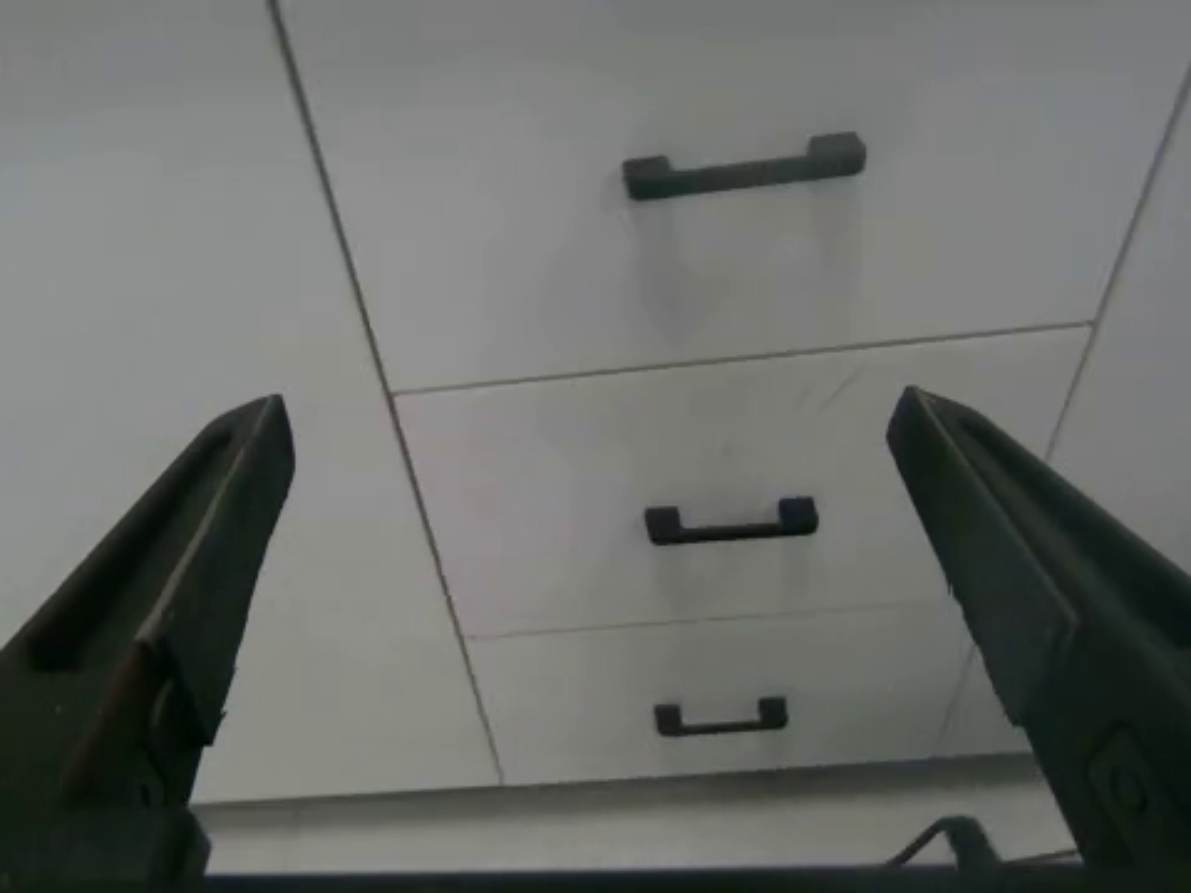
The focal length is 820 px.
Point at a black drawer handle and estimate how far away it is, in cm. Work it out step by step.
Location: (832, 159)
Opposite edges: (626, 182), (865, 151)
Span in pixels = √((865 - 626)² + (182 - 151)²) = 241 px
Physical span ≈ 9.8 cm
Depth = focal length · physical span / span in pixels = 820 · 9.8 / 241 = 33.3 cm
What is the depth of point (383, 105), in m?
0.34
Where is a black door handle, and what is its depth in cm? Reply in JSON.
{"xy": [663, 519], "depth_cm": 48.7}
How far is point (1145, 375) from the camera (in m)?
0.43
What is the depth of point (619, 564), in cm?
52.6
